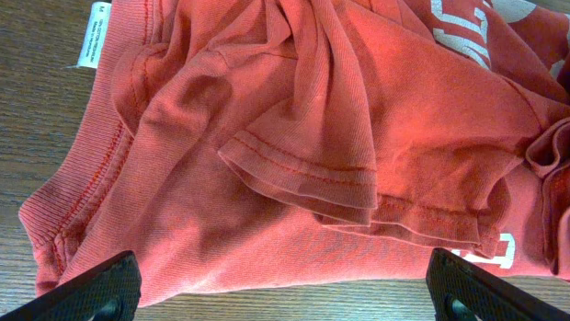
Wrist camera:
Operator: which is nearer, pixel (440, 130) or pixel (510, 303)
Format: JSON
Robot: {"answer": "pixel (510, 303)"}
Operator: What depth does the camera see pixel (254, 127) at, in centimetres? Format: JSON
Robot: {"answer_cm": 13.5}
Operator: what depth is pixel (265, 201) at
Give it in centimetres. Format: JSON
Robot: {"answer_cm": 13.5}
